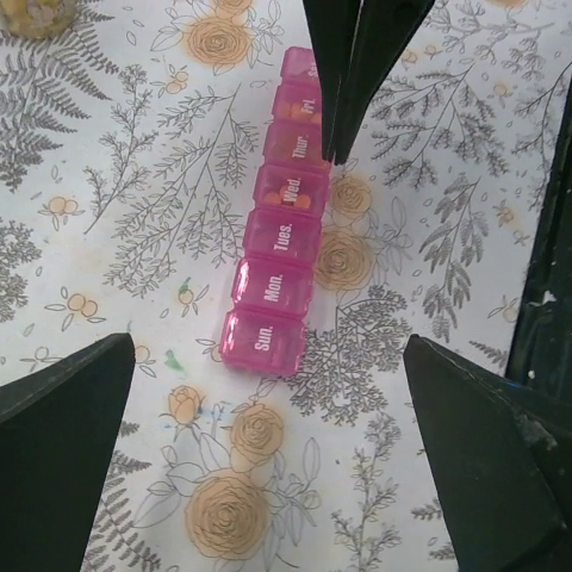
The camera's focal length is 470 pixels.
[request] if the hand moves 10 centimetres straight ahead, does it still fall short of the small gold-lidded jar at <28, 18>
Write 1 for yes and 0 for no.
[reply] 1
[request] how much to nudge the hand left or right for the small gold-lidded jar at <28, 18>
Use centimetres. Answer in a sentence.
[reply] The side offset from the fingertips to the small gold-lidded jar at <28, 18> works out to 15 centimetres left.
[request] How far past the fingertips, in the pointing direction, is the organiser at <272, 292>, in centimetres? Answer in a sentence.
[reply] Moving straight along its axis, the tool tip reaches the level of the organiser at <272, 292> after 7 centimetres.
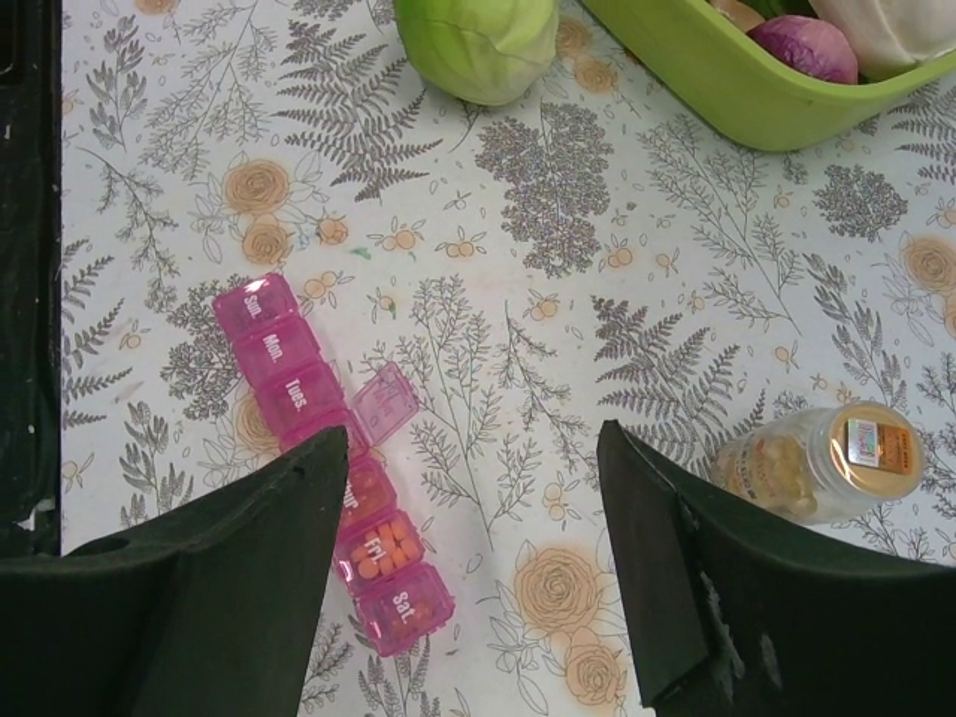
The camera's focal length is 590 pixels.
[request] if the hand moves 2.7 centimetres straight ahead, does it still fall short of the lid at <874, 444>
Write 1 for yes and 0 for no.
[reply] 1
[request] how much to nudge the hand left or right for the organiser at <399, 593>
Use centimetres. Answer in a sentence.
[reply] The side offset from the fingertips to the organiser at <399, 593> works out to 3 centimetres left.
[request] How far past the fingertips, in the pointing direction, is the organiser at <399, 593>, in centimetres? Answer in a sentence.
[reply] Moving straight along its axis, the tool tip reaches the level of the organiser at <399, 593> after 1 centimetre.
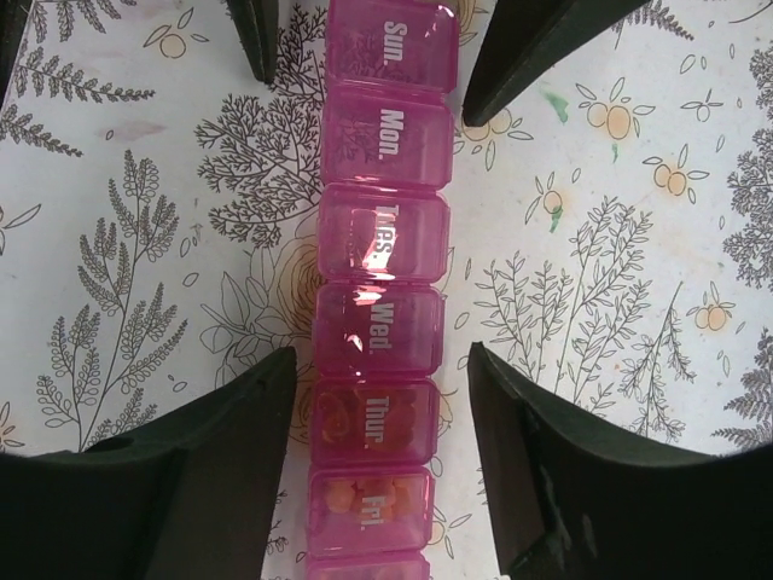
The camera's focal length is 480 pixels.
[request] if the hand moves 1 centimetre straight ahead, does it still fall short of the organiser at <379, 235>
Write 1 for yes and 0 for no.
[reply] 1
